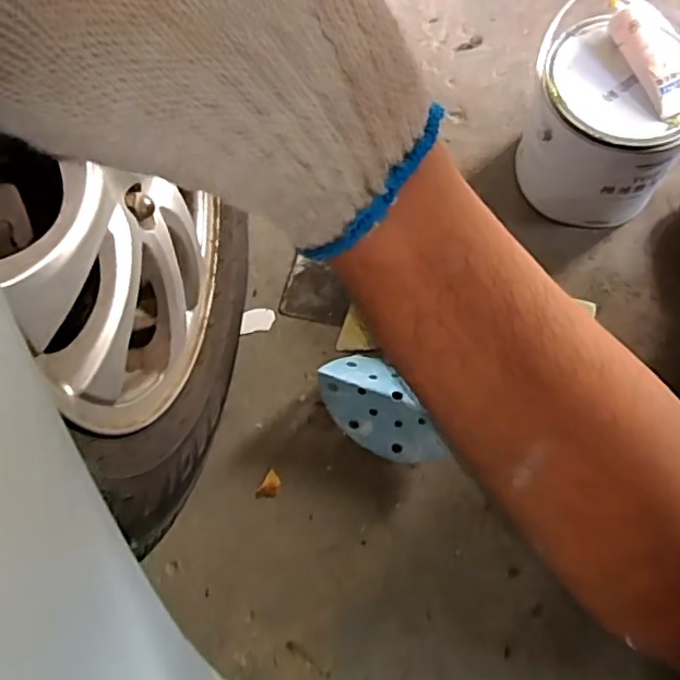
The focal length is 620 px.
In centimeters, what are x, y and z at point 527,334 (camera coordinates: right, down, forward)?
(5.0, -0.2, 16.3)

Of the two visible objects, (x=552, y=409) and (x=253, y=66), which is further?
(x=552, y=409)

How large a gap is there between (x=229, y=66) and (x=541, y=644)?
56.2cm

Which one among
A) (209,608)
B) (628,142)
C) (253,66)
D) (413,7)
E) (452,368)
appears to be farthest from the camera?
(413,7)

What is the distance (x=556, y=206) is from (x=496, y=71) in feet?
0.699

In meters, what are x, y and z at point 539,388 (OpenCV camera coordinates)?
(0.056, 0.013, 0.172)

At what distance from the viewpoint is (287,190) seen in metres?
0.128

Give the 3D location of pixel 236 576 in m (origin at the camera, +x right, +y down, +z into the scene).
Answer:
(-0.092, 0.214, 0.594)

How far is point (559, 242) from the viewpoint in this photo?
673 mm

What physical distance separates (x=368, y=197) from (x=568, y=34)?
0.566 meters

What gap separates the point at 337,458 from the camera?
0.617 m

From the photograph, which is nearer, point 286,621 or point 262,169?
point 262,169

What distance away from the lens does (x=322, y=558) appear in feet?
1.922

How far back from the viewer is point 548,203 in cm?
65.7

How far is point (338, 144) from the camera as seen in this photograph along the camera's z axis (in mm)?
121

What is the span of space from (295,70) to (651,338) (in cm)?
61.5

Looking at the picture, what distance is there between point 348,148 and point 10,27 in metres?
0.060

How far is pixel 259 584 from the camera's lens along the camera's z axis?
0.588m

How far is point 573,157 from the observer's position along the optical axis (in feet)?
1.932

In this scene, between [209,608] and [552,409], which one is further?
[209,608]

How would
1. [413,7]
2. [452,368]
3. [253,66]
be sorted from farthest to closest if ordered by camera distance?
[413,7], [452,368], [253,66]

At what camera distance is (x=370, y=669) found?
559mm

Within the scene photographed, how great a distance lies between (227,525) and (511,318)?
50.5cm
